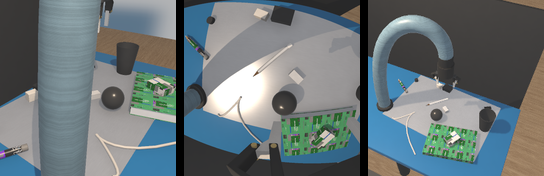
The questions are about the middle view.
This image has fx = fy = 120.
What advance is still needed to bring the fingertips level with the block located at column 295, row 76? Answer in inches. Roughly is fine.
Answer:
about 8 inches
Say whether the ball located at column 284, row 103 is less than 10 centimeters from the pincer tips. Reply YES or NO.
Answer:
NO
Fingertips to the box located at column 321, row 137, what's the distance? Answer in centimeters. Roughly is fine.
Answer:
about 25 centimeters
